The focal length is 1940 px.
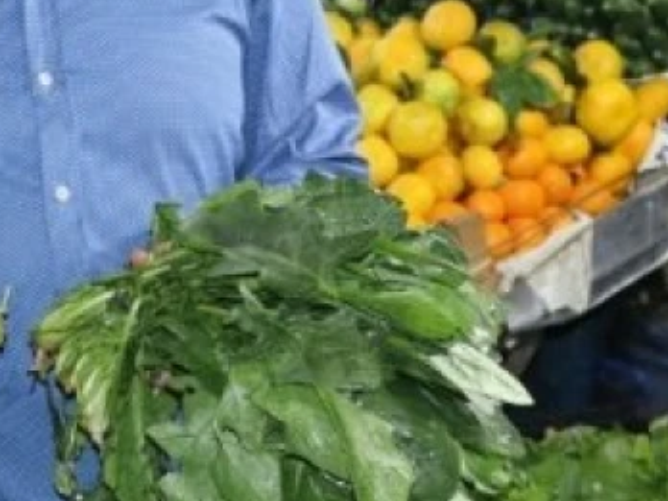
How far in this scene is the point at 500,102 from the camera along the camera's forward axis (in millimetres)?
4717

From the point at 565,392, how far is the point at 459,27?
3.44ft

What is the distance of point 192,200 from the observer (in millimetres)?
2458

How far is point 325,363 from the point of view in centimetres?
211

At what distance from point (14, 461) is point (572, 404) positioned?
9.92 feet

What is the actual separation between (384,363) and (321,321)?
0.09m

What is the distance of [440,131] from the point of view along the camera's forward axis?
4.63 meters

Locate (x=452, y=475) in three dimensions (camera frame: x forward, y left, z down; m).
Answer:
(2.19, -0.13, 0.25)

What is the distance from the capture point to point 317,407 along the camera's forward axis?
2.11 metres

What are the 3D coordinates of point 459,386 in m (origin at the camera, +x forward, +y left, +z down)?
(2.18, -0.14, 0.15)

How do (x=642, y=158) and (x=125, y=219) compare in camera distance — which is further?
(x=642, y=158)

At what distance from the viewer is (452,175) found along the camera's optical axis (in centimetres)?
460

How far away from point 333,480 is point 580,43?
2974mm

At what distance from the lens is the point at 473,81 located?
4.75m

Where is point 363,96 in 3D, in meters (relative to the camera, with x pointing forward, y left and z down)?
(4.75, -0.07, -0.37)

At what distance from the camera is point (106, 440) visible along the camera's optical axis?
2.13 metres

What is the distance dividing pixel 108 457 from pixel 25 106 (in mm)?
490

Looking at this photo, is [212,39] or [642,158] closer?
[212,39]

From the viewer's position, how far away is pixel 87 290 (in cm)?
219

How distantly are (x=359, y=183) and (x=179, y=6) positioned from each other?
354mm

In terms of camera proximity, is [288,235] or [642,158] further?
[642,158]
